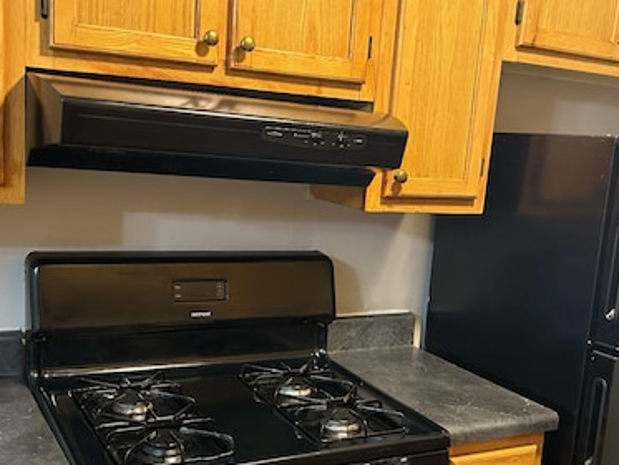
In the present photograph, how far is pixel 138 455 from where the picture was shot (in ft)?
4.84

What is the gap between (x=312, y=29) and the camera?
1.77 m

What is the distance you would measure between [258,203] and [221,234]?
14cm

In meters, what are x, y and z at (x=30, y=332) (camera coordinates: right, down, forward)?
(-0.66, 0.24, 1.82)

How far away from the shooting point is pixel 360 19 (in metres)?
1.82

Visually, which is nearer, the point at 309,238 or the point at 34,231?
the point at 34,231

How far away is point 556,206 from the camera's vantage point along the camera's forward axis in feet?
6.46

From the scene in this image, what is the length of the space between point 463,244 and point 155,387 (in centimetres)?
100

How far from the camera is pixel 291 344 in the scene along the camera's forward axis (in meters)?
2.14

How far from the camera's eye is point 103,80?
1.61 m

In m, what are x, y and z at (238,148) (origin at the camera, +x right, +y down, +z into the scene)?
(-0.14, -0.17, 1.57)

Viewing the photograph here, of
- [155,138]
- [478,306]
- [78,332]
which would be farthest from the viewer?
[478,306]

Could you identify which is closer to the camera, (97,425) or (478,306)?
(97,425)

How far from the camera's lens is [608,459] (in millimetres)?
1833

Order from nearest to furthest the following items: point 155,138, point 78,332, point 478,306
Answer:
point 155,138 < point 78,332 < point 478,306

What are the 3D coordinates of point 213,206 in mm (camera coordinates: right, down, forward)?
(-259, -68, 2080)

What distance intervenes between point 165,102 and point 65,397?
73 centimetres

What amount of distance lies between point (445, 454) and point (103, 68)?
1111 millimetres

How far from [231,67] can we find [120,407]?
785 millimetres

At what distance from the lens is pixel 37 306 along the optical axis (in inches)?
70.5

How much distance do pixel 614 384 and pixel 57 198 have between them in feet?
4.67

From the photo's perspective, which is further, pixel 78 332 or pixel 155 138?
pixel 78 332

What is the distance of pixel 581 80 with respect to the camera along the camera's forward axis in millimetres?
2542
